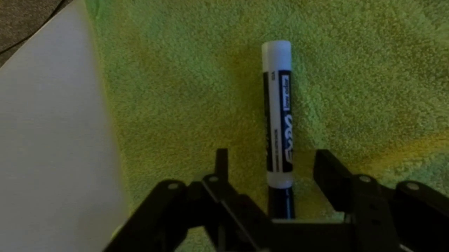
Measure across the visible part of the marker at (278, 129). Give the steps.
True span ≈ 1.7 cm
Endpoints: (266, 130), (292, 129)
Span in the image = sqrt((292 - 266)^2 + (130 - 129)^2) = 26 px
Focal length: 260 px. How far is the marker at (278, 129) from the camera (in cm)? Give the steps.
Distance from the camera = focal length * true span / span in the image = 260 * 1.7 / 26 = 17.0 cm
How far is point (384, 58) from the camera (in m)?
0.164
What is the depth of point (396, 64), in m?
0.162
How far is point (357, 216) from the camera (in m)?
0.090
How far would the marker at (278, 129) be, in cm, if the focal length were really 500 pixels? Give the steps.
Distance from the camera = focal length * true span / span in the image = 500 * 1.7 / 26 = 32.7 cm
